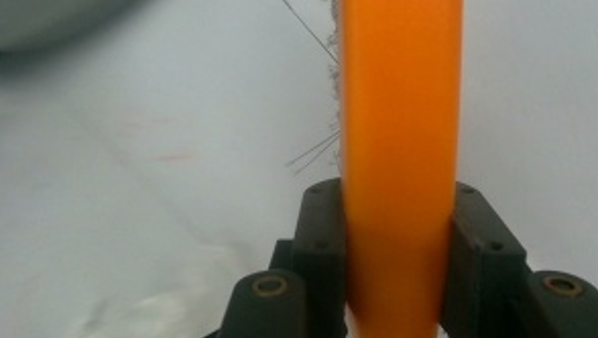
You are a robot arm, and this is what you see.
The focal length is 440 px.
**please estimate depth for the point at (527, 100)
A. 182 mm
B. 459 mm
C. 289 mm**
A

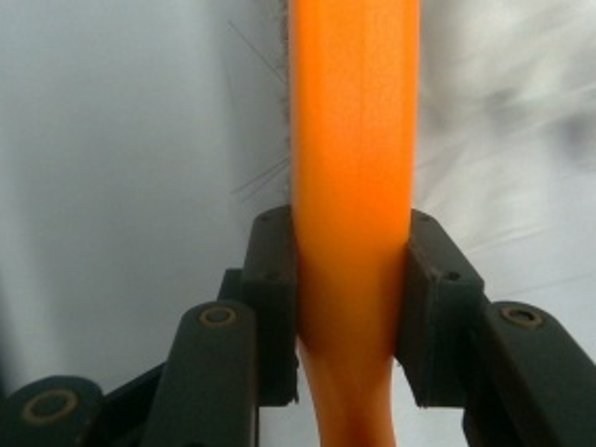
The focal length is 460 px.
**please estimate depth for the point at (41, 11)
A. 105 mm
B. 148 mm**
B

